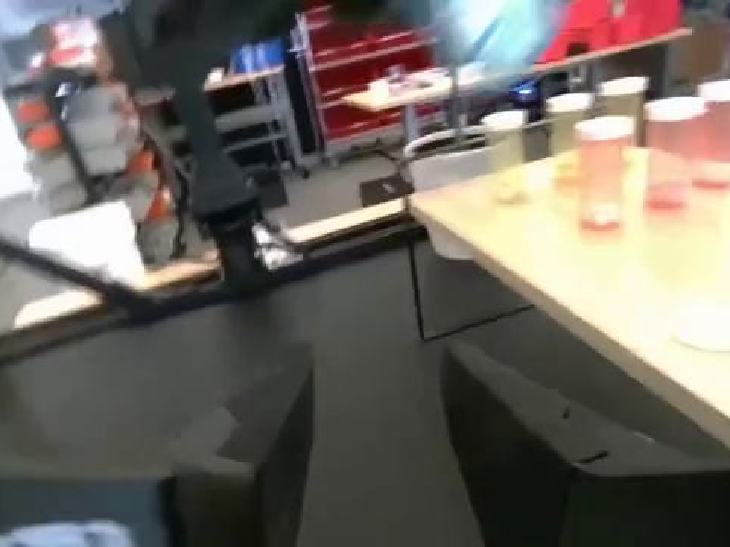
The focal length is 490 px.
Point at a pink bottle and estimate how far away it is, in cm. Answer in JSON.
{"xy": [672, 114], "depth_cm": 28.1}
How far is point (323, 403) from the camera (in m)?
0.433
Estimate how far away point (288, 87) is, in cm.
407.0
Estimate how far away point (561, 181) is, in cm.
37.7
